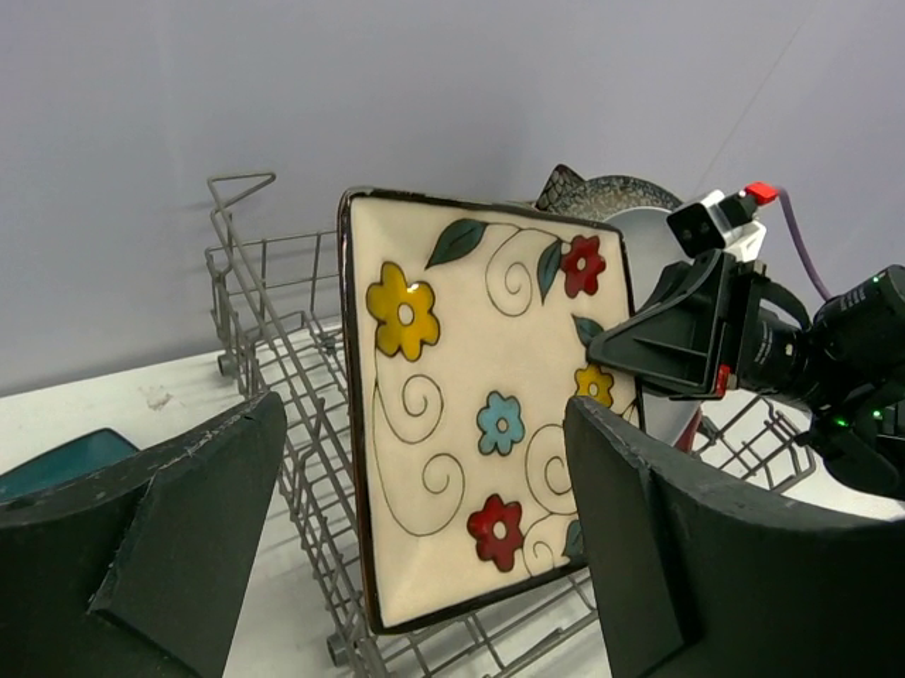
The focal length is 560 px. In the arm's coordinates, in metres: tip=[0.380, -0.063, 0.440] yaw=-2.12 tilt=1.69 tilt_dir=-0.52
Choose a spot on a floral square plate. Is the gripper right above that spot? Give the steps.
Floral square plate: pixel (475, 304)
Where the gripper would land: (361, 603)
Gap right in the picture ≈ 0.040 m
Gap up in the picture ≈ 0.141 m
Picture right, in the arm's axes = (cos(yaw), sin(yaw)) = (cos(-2.12), sin(-2.12)) = (-0.522, -0.853)
Picture up, in the arm's axes = (-sin(yaw), cos(yaw)) = (0.853, -0.522)
Move = gap right × picture right + gap up × picture up = 0.040 × (-0.522, -0.853) + 0.141 × (0.853, -0.522) = (0.099, -0.108) m
New position = tip + move = (0.380, -0.063) + (0.099, -0.108) = (0.479, -0.171) m
Distance to move = √(0.099² + (-0.108)²) = 0.147 m
Lined up (within 0.02 m)? 0.147 ≥ 0.02, so no
